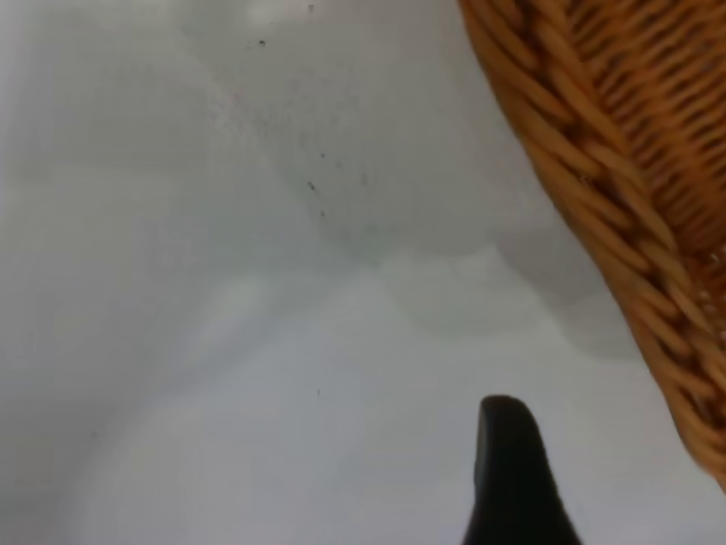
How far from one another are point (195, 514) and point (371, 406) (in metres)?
0.076

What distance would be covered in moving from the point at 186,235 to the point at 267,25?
0.068 metres

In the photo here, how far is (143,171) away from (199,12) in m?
0.048

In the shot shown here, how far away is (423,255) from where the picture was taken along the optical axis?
0.813ft

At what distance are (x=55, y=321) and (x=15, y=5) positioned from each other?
0.304ft

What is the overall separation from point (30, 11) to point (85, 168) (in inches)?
1.72

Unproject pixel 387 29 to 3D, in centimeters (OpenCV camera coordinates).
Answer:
(0.7, -7.2, 21.8)

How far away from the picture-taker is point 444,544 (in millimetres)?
299

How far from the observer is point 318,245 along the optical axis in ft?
0.785

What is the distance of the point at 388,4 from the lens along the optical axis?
216 mm

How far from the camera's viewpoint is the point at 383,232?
24.2cm

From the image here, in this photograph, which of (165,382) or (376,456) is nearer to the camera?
(165,382)

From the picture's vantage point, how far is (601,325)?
0.273 meters

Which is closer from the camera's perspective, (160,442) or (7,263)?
(7,263)

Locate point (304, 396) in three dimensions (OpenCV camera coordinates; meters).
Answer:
(-0.021, 0.044, 0.259)

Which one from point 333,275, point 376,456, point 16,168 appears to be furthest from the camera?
point 376,456

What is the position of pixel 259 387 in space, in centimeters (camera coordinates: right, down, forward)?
(-3.6, 4.0, 25.5)

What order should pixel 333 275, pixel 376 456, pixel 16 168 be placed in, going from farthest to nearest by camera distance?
pixel 376 456 → pixel 333 275 → pixel 16 168

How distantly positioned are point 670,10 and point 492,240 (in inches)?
3.45

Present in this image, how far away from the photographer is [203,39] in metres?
0.210

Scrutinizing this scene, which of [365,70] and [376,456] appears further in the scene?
[376,456]

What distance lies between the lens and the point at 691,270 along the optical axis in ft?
0.832

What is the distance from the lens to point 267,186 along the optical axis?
22.9 cm
